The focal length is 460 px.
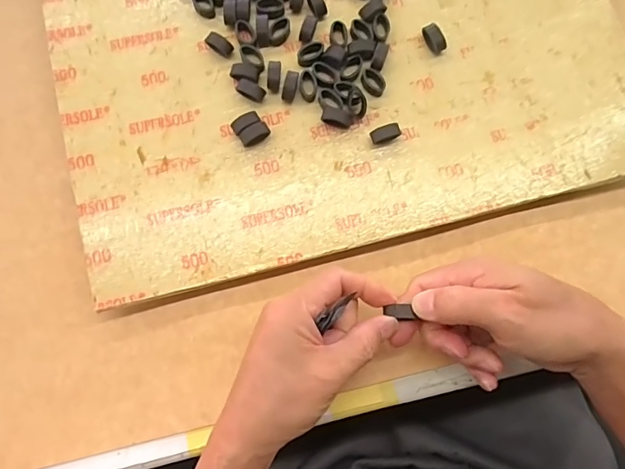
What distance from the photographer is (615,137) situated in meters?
0.347

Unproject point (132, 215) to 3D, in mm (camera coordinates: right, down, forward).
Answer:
(-130, -14, 332)

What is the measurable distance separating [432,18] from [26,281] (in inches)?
14.63

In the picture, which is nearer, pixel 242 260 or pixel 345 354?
pixel 345 354

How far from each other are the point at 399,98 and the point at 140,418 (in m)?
0.300

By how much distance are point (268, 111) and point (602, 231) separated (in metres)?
0.264

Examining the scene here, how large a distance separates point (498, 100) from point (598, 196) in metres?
0.105

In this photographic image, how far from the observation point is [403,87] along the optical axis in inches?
14.13

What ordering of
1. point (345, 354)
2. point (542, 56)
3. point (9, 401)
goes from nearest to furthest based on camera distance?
point (345, 354), point (9, 401), point (542, 56)

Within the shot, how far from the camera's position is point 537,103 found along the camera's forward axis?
356mm

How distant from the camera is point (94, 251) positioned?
0.324 m

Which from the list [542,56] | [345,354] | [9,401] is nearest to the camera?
[345,354]

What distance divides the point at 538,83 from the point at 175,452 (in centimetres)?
37.7

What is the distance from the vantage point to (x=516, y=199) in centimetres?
34.0

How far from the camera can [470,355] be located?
29.4 centimetres

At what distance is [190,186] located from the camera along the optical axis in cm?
33.9

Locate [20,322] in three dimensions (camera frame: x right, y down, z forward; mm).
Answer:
(-213, 64, 333)

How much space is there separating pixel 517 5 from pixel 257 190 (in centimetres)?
25.5

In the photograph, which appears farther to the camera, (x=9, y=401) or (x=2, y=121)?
(x=2, y=121)

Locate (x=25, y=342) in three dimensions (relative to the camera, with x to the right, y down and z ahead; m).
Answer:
(-0.207, 0.078, 0.331)

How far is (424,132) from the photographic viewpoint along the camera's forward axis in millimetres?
352

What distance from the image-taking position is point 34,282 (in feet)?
1.115

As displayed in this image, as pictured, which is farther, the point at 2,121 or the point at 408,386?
the point at 2,121
